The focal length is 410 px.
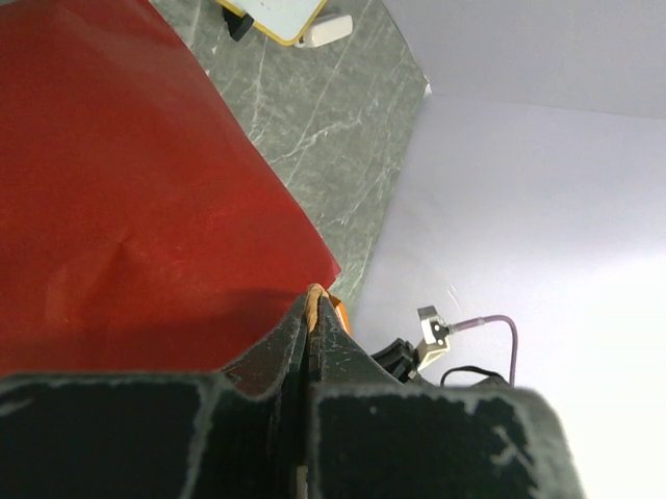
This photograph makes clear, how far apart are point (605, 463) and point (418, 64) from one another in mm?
890

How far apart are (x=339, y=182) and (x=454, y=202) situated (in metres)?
0.33

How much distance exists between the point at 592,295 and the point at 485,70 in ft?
1.65

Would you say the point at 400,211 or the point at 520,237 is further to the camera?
the point at 400,211

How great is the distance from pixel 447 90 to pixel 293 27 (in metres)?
0.59

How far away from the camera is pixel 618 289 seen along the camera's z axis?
77.7 centimetres

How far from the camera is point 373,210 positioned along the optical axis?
924 millimetres

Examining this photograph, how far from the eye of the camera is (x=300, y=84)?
59.8 cm

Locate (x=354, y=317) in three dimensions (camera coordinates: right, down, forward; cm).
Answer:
(5.7, 16.4, 102.6)

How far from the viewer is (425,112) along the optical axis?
1.02 metres

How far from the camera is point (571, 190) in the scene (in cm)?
83.9

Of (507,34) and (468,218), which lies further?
(468,218)

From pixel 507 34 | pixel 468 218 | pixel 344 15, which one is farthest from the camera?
pixel 468 218

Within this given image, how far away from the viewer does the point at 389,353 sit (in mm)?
518

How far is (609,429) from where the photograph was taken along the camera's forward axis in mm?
765

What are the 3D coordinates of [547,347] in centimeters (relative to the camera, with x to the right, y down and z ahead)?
(44.3, 19.6, 83.0)

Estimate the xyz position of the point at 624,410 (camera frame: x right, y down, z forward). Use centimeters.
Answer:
(54.9, 29.6, 75.5)

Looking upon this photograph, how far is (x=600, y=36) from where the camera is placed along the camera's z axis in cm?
61.1

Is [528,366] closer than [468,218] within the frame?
Yes

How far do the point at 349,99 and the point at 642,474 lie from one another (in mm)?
863

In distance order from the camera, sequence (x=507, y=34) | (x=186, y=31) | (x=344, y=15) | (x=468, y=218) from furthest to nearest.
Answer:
(x=468, y=218)
(x=507, y=34)
(x=344, y=15)
(x=186, y=31)

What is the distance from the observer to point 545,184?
86.5cm

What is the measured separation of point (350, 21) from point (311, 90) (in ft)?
0.37
